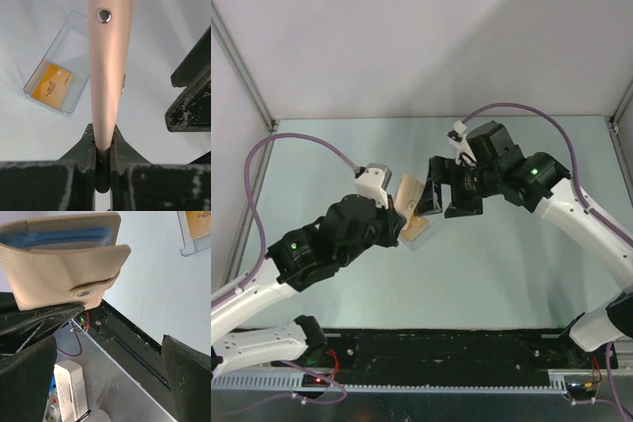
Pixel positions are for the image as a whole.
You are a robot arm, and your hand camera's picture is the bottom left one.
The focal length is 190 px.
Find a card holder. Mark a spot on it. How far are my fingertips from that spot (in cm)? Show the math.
Where the fingertips would meet: at (108, 339), depth ≈ 14.9 cm
Card holder: at (62, 277), depth ≈ 12.7 cm
Ahead = object depth - fingertip depth = 12.7 - 14.9 = -2.2 cm
Right of the fingertips ≈ -3.1 cm
Down from the fingertips ≈ -4.4 cm
Distance = sqrt(ahead^2 + right^2 + down^2) = sqrt((-2.2)^2 + (-3.1)^2 + (-4.4)^2) = 5.8 cm
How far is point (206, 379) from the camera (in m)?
0.081
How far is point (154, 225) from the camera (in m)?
0.379
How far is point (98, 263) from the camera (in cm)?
12.1
